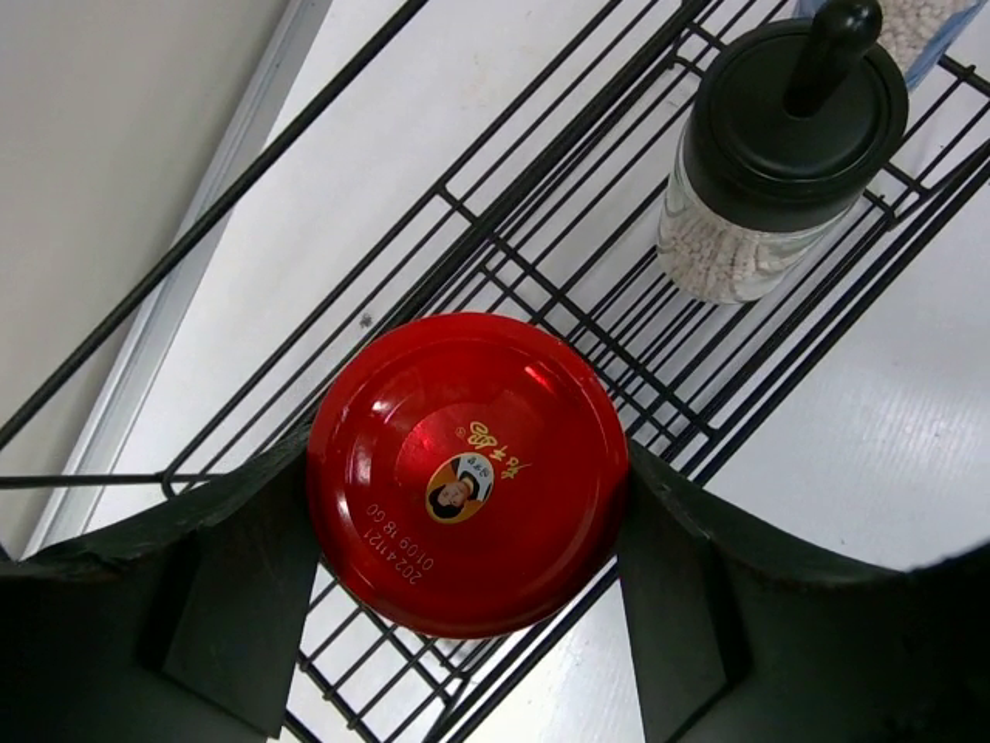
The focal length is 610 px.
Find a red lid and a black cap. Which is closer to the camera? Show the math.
Red lid: pixel (469, 460), depth ≈ 12.2 cm
Black cap: pixel (798, 116), depth ≈ 17.9 cm
Depths: 12.2 < 17.9
Closer: red lid
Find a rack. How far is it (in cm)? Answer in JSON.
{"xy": [534, 231], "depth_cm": 44.7}
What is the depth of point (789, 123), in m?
0.18
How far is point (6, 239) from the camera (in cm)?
37.8
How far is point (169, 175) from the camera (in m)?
0.48
